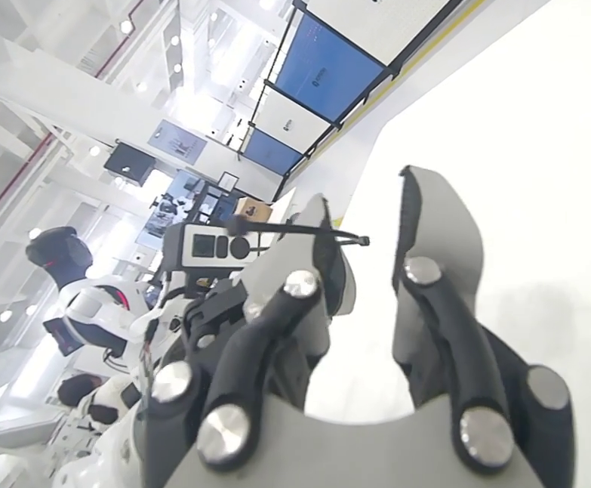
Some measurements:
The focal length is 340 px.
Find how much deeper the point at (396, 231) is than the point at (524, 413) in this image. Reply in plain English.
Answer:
Estimated 38 cm.
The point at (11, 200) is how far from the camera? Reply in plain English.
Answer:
About 480 cm.
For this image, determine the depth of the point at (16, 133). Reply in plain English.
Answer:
459 cm.
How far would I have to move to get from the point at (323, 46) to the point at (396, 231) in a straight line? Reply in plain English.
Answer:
roughly 274 cm
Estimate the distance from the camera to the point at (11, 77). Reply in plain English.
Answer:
Roughly 385 cm.
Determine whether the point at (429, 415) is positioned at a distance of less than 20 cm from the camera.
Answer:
Yes.
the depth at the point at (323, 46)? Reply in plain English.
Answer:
I'd estimate 265 cm.
